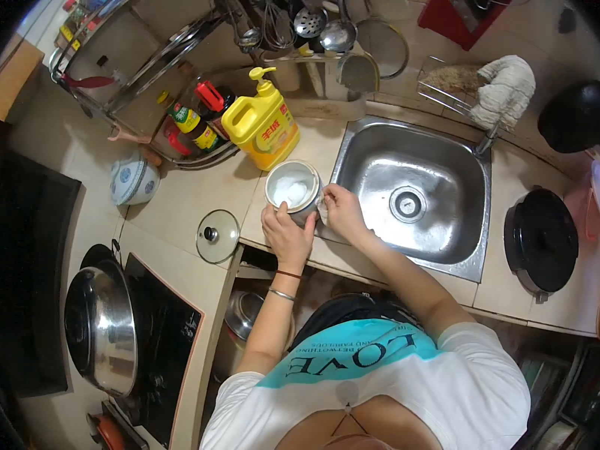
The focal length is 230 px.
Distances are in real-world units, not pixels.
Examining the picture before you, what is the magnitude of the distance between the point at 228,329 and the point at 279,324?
32.98 inches

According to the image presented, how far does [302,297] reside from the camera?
143.0 cm

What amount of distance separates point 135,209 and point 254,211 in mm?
563

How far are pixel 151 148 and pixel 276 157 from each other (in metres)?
0.40

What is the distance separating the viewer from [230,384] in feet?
0.91

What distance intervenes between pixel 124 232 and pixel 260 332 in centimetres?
75.6

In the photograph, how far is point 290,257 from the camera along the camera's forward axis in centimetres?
43.7

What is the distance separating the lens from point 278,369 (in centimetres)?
27.8

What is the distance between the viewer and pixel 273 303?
0.42 metres

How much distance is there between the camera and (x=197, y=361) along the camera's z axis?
527 millimetres

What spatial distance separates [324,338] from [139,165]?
723 mm

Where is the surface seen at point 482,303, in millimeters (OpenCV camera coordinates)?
(411, 173, 372)

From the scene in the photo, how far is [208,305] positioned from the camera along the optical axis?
1.826 ft

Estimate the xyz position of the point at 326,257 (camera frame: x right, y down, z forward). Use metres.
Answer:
(0.058, 0.071, 0.505)

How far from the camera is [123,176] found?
0.58 metres

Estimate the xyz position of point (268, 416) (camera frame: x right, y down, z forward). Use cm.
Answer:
(-3.6, 20.8, 18.5)

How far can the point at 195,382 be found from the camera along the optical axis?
51.3cm
